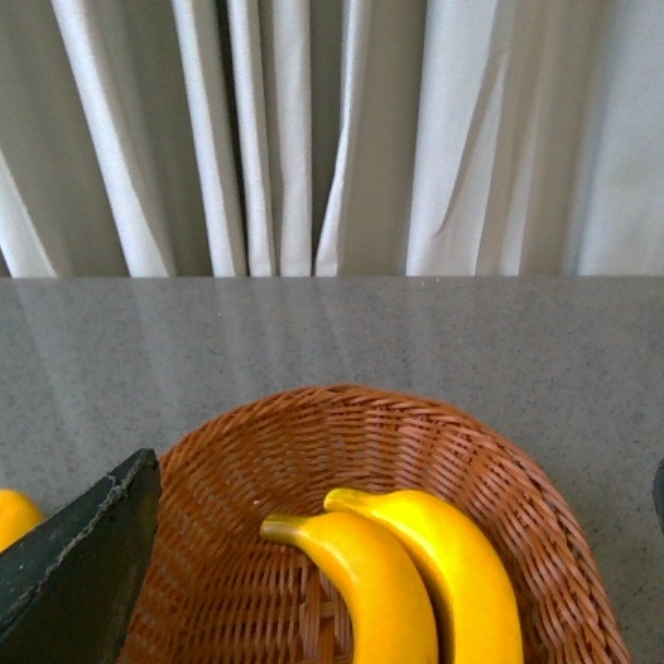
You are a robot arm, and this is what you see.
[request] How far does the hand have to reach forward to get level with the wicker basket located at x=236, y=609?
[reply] About 12.7 centimeters
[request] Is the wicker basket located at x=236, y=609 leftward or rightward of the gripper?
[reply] Left
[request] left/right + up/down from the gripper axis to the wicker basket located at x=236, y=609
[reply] Left by 7.4 centimeters / down by 21.9 centimeters
